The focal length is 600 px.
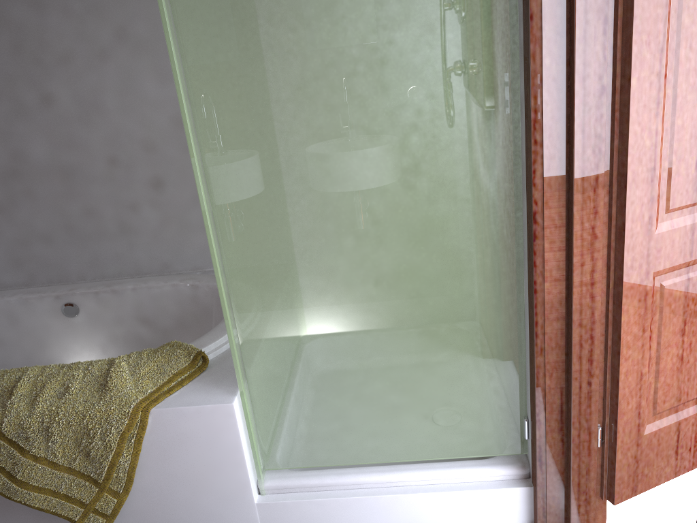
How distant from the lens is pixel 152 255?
256 centimetres

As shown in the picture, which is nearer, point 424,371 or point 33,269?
point 424,371

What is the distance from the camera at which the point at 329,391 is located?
1.60 meters

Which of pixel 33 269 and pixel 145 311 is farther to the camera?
pixel 33 269

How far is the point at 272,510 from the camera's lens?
66.1 inches

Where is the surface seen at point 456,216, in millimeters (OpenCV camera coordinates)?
(253, -106, 1418)

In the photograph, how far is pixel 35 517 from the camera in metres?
1.73

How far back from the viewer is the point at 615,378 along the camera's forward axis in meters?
1.39

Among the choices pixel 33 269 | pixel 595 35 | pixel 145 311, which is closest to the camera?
pixel 595 35

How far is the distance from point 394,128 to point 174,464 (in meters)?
1.06

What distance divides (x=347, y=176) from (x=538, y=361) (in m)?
0.63

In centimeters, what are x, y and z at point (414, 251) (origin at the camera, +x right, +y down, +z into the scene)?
(16, -2, 145)

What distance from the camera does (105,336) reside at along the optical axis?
8.13 feet

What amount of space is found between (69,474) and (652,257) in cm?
156

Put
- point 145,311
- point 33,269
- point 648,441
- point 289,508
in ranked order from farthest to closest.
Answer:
1. point 33,269
2. point 145,311
3. point 289,508
4. point 648,441

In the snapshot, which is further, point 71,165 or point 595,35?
point 71,165

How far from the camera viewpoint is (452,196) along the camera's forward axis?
1402mm

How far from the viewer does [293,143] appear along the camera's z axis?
1.38 m

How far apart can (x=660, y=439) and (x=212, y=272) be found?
175 cm

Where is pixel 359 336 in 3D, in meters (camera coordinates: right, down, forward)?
(0.03, 0.19, 1.54)

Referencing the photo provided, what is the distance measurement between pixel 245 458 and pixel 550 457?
79 cm

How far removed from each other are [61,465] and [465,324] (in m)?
1.14

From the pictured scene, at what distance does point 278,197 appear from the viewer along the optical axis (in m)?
1.43
